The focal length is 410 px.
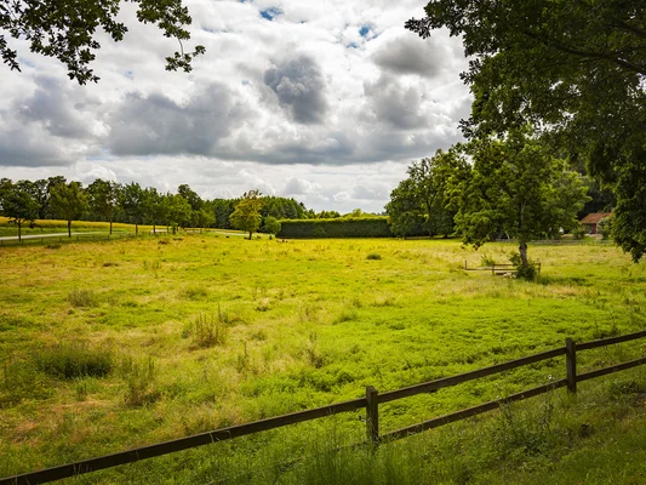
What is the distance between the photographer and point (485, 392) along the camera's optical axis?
1051 cm

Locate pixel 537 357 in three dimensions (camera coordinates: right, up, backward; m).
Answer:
(4.00, -2.14, -7.63)

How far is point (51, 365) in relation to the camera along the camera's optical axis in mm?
12701

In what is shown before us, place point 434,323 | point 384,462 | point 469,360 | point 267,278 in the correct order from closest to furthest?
point 384,462 → point 469,360 → point 434,323 → point 267,278

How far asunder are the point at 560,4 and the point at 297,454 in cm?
958

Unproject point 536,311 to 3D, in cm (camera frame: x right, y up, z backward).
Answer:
(966, -310, -1852)

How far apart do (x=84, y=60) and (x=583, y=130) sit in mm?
12452

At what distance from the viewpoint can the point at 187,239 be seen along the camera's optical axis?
59.1m

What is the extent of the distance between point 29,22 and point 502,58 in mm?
9810

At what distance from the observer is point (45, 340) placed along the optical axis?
15538mm

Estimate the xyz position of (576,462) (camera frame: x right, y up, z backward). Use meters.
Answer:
(3.40, -2.96, -5.48)

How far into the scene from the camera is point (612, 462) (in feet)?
17.4

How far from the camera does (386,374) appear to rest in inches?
469

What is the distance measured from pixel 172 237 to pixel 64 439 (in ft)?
182

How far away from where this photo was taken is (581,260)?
40.2m

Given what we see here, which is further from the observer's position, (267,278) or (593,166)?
(267,278)

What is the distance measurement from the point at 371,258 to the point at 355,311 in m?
24.6

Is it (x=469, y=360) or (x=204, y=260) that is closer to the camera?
(x=469, y=360)

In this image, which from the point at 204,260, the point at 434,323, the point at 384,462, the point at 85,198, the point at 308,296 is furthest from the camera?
the point at 85,198

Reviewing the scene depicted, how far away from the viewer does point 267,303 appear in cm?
2167

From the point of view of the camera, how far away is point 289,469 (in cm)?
576

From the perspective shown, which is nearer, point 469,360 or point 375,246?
point 469,360

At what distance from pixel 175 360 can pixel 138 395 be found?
289 cm
